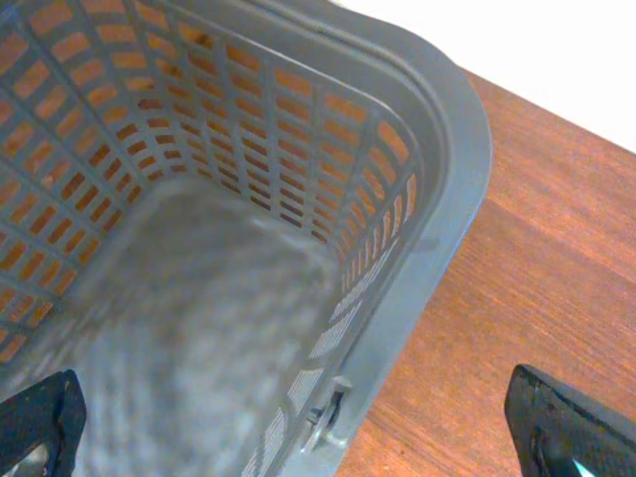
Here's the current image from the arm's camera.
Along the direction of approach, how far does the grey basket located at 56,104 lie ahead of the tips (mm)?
277
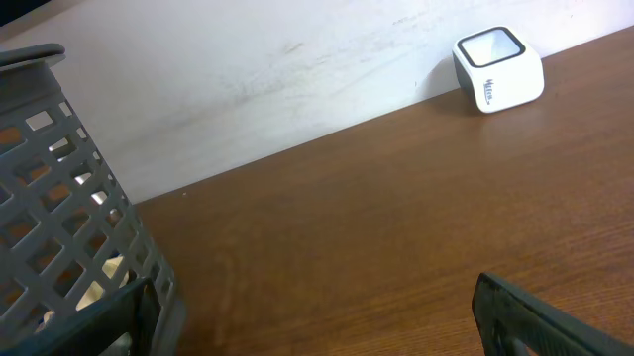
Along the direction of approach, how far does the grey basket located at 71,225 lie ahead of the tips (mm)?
126
